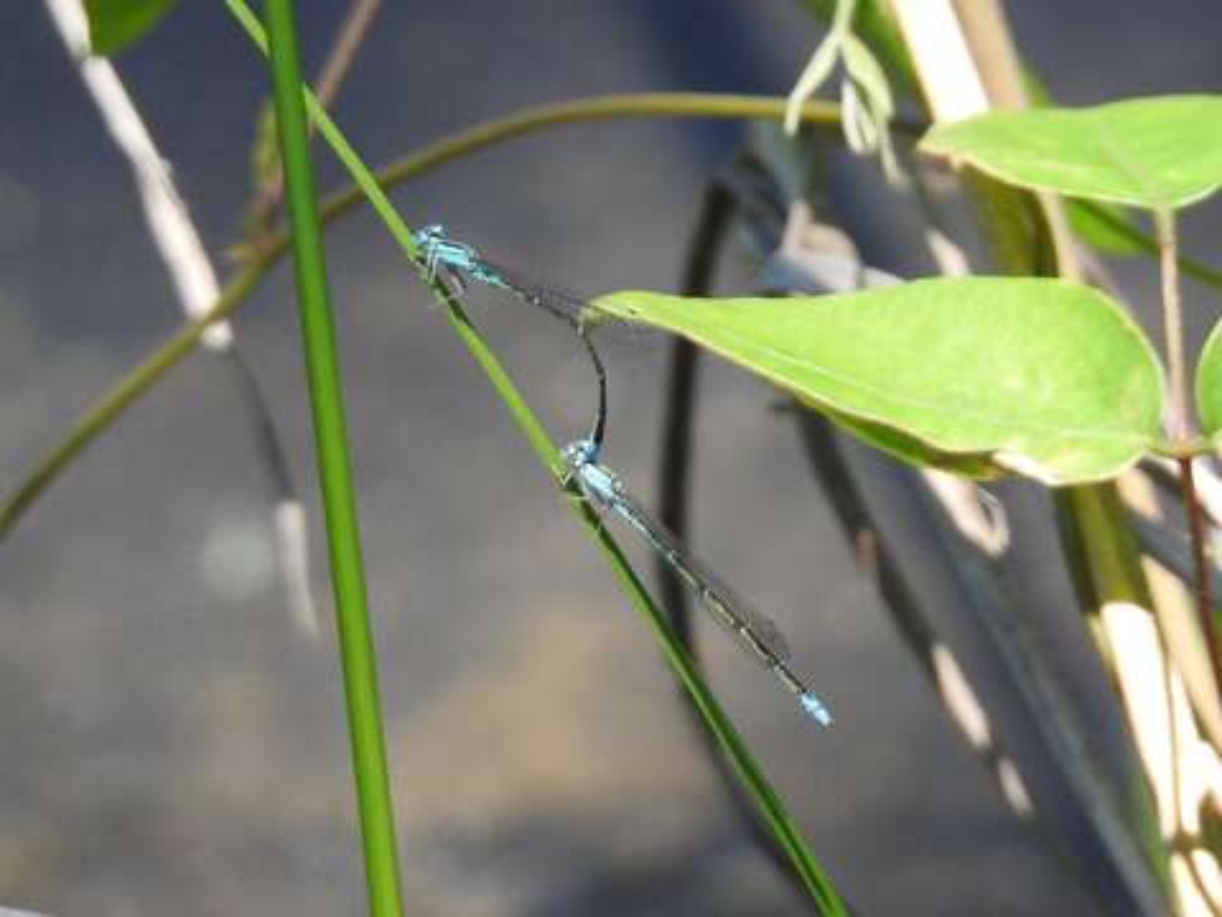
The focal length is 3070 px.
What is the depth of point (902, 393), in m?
0.213
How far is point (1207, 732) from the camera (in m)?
0.255
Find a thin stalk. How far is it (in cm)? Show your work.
Pixel: (1172, 327)
Endpoints: (1164, 210), (1182, 441)
Size in pixels = sqrt((1182 - 1164)**2 + (441 - 210)**2) = 232 px
Actual size ~ 1.7 cm
Distance = focal length * actual size / size in pixels = 3070 * 1.7 / 232 = 22.5 cm
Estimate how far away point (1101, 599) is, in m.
0.259
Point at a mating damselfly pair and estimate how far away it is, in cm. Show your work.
Pixel: (609, 482)
Endpoints: (441, 227), (818, 722)
Size in pixels = sqrt((818 - 441)**2 + (722 - 227)**2) = 622 px
Actual size ~ 5.9 cm
Distance = focal length * actual size / size in pixels = 3070 * 5.9 / 622 = 29.1 cm
